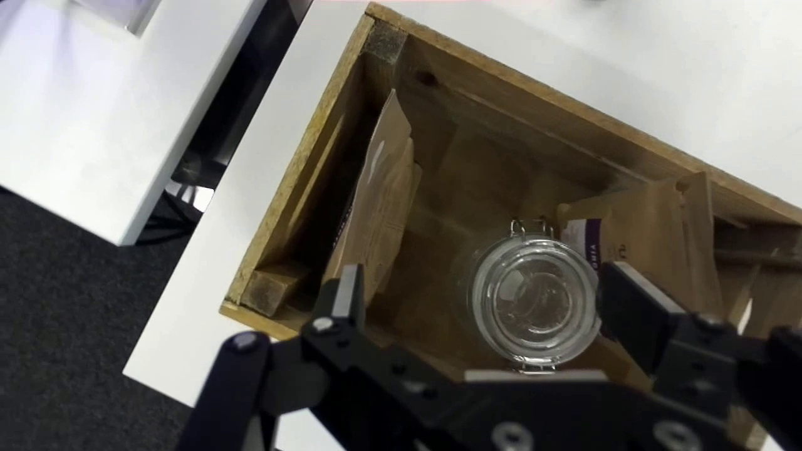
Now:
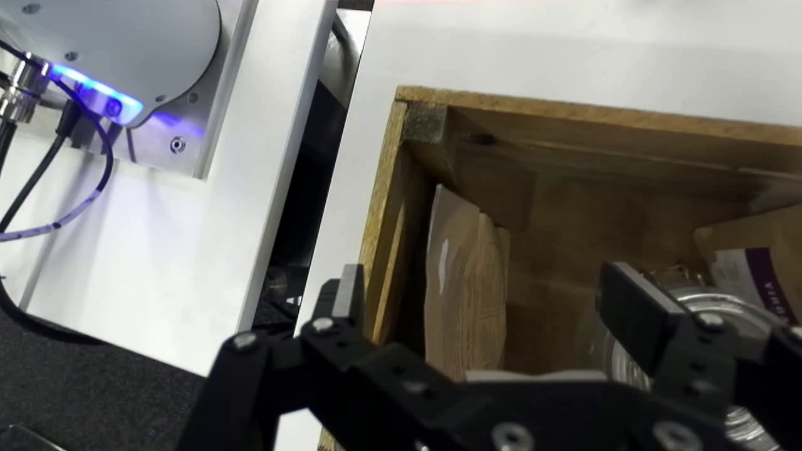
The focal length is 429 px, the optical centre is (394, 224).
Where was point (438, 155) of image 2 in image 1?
[387, 78]
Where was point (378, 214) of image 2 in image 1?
[326, 110]
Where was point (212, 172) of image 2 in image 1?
[148, 31]
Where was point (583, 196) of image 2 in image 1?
[488, 156]
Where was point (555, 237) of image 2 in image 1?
[457, 183]
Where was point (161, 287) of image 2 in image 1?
[63, 134]
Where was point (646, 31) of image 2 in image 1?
[573, 35]
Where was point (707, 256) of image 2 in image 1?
[562, 224]
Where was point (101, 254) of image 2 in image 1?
out of view
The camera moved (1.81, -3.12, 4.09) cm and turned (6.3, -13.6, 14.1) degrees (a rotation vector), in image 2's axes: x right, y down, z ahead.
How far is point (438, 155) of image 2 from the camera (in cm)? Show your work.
In image 1: (387, 78)
Lens distortion: small
Without the rotation = (387, 78) rotated by (-6.3, 13.6, -14.1) degrees = (458, 120)
Parallax in y = 120 - 155 = -35 px
Pixels from centre = 120 - 224 = -104 px
Depth = (focal length × move down - pixels from centre × move ahead) / parallax = (429 × (-3.12) - (-104) × 4.09) / (-35) = (-1338.48 - (-425.36)) / (-35) = -913.12 / (-35) = 26.1 cm
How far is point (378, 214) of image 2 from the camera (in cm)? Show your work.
In image 1: (326, 110)
Lens distortion: small
Without the rotation = (326, 110) rotated by (-6.3, 13.6, -14.1) degrees = (409, 167)
Parallax in y = 167 - 214 = -47 px
Pixels from centre = 167 - 224 = -57 px
Depth = (focal length × move down - pixels from centre × move ahead) / parallax = (429 × (-3.12) - (-57) × 4.09) / (-47) = (-1338.48 - (-233.13)) / (-47) = -1105.35 / (-47) = 23.5 cm
